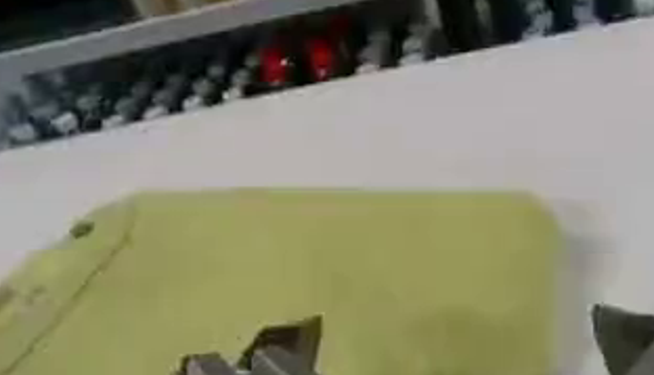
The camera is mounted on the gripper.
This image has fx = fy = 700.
Which one is closer up, the surface at column 122, row 40 or the T-shirt located at column 248, row 309? Reply in plain English.
Weighing the surface at column 122, row 40 against the T-shirt located at column 248, row 309 for camera distance, the nearer is the T-shirt located at column 248, row 309.
Which one is closer up, the surface at column 472, row 336 or the surface at column 166, row 309? Reply in plain English.
Weighing the surface at column 472, row 336 against the surface at column 166, row 309 for camera distance, the nearer is the surface at column 472, row 336.
What is the distance between the camera and the surface at column 200, row 208, in inches? Reply in plain English.
From the viewpoint of this photo, the surface at column 200, row 208 is 16.2 inches away.
how far between the T-shirt located at column 248, row 309 and the surface at column 122, row 40
[inches] Reply in plain English.
The actual distance between the T-shirt located at column 248, row 309 and the surface at column 122, row 40 is close to 33.0 inches.
Tell me how far into the scene the surface at column 514, row 143 sits, measured from the camera. [inches] Reply in plain English.
Along the camera's viewing axis, the surface at column 514, row 143 is 14.4 inches out.
